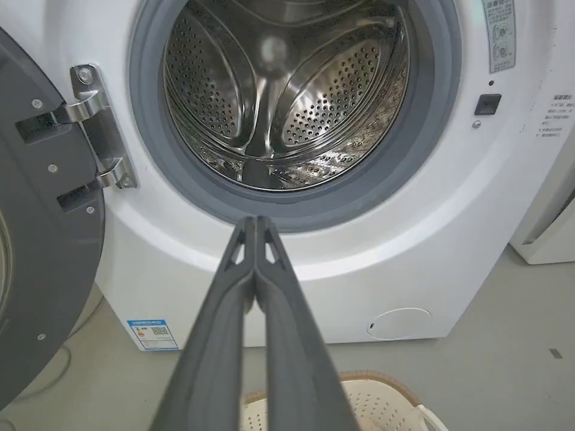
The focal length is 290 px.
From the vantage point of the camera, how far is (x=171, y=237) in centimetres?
40.6

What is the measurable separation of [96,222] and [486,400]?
2.280ft

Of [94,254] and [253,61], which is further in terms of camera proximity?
[253,61]

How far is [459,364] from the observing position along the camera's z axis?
597mm

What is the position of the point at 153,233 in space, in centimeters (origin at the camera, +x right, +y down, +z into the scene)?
(-18.5, 2.6, 38.9)

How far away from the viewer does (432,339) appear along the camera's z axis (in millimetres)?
637

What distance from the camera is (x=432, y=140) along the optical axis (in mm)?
346

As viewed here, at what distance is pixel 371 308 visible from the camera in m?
0.521

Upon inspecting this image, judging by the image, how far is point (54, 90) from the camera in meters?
0.239

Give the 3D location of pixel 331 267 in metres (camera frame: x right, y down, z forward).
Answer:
(0.065, 0.080, 0.458)

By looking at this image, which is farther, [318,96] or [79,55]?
[318,96]

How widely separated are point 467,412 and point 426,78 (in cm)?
55.9

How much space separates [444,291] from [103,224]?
1.688 ft

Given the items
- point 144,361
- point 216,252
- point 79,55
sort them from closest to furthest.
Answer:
point 79,55, point 216,252, point 144,361

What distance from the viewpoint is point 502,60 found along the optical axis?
298 mm

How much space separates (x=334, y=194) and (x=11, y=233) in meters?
0.377

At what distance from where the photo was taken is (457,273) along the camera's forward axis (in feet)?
1.556

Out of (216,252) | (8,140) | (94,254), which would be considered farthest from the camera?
(216,252)

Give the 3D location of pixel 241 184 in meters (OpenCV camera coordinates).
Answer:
(-0.074, -0.049, 0.463)

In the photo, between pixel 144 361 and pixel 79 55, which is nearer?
pixel 79 55

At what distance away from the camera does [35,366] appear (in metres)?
0.305

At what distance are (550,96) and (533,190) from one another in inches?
4.84

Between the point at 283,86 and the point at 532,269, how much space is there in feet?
2.522
